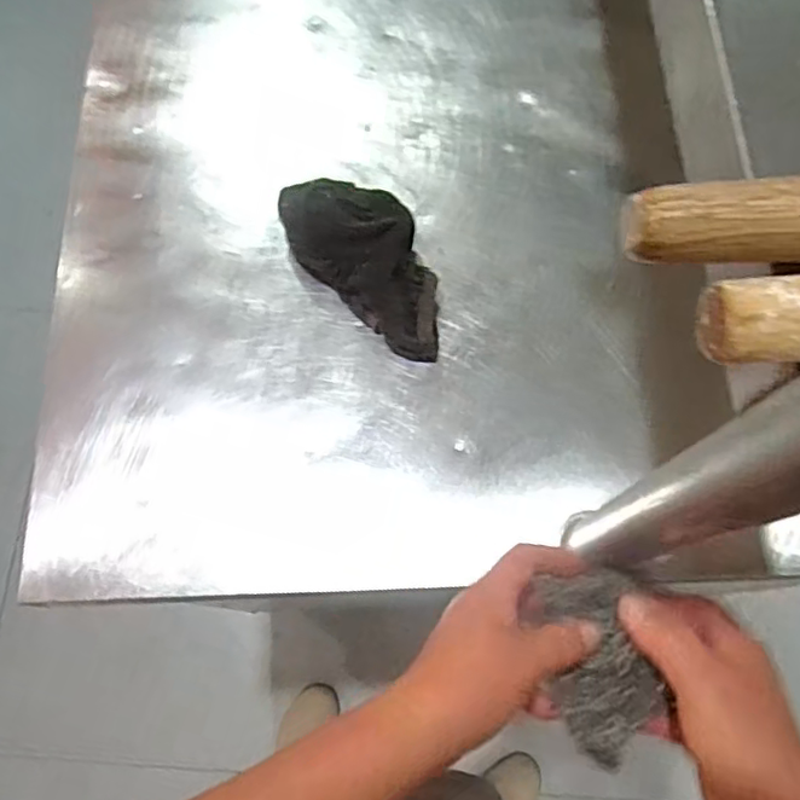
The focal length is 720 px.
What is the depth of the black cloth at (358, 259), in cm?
53.5
